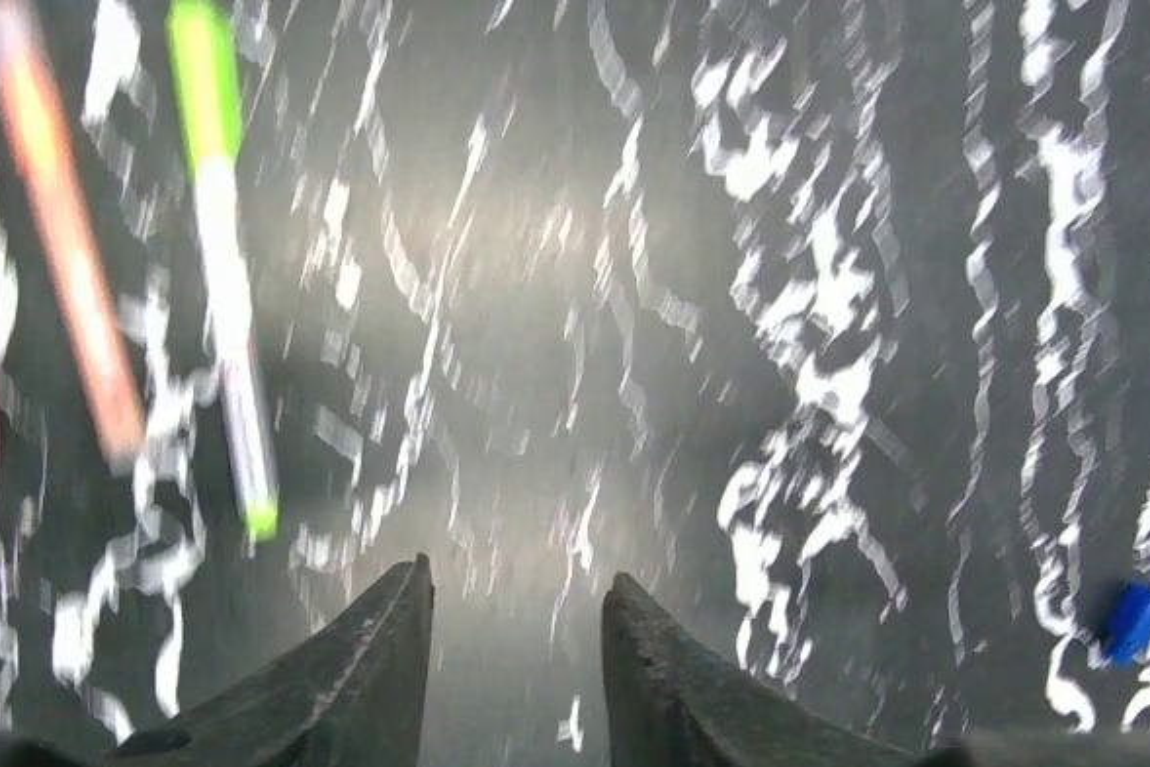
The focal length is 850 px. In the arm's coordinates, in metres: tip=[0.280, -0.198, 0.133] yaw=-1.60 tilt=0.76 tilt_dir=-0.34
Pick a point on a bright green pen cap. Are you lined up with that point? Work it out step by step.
Bright green pen cap: at (213, 96)
Spot straight below the gripper: (412, 480)
Gap right in the image ≈ -0.052 m
Gap up in the image ≈ 0.108 m
Image right, in the arm's axes = (cos(yaw), sin(yaw)) = (cos(-1.60), sin(-1.60)) = (-0.029, -1.000)
Image up, in the arm's axes = (-sin(yaw), cos(yaw)) = (1.000, -0.029)
Move = gap right × image right + gap up × image up = -0.052 × (-0.029, -1.000) + 0.108 × (1.000, -0.029) = (0.110, 0.049) m
Goal = tip + move = (0.280, -0.198) + (0.110, 0.049) = (0.390, -0.149) m
Distance to move = √(0.110² + 0.049²) = 0.120 m
Lined up (within 0.02 m)? 0.120 ≥ 0.02, so no
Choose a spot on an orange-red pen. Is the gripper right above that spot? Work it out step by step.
Orange-red pen: at (24, 79)
Spot straight below the gripper: (412, 480)
Gap right in the image ≈ -0.097 m
Gap up in the image ≈ 0.108 m
Image right, in the arm's axes = (cos(yaw), sin(yaw)) = (cos(-1.60), sin(-1.60)) = (-0.029, -1.000)
Image up, in the arm's axes = (-sin(yaw), cos(yaw)) = (1.000, -0.029)
Move = gap right × image right + gap up × image up = -0.097 × (-0.029, -1.000) + 0.108 × (1.000, -0.029) = (0.111, 0.094) m
Goal = tip + move = (0.280, -0.198) + (0.111, 0.094) = (0.391, -0.104) m
Distance to move = √(0.111² + 0.094²) = 0.145 m
Lined up (within 0.02 m)? 0.145 ≥ 0.02, so no
